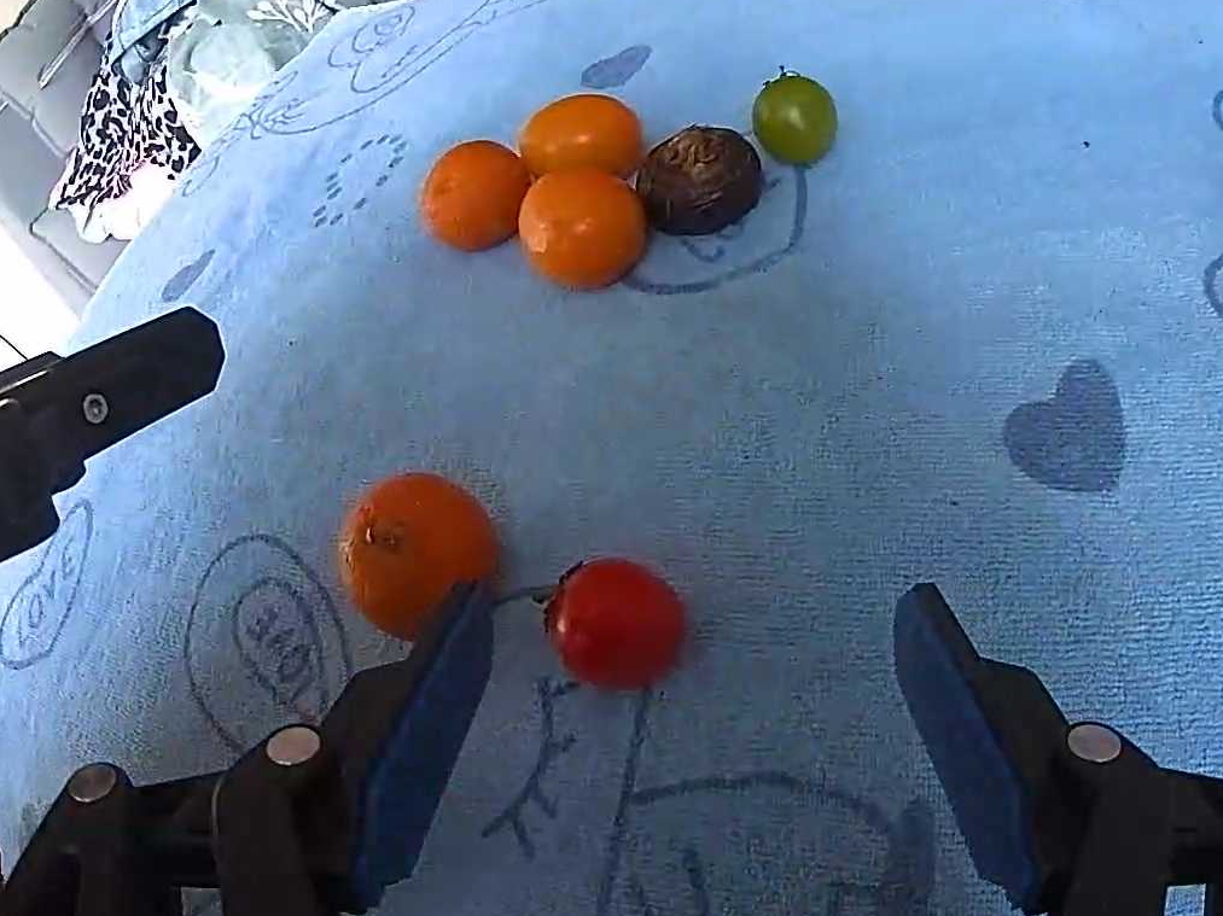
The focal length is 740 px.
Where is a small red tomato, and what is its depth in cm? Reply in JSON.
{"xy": [617, 623], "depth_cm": 14.1}
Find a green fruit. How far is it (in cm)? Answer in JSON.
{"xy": [791, 111], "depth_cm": 22.4}
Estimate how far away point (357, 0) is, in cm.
89.6
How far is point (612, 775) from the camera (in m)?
0.14
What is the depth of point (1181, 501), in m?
0.14
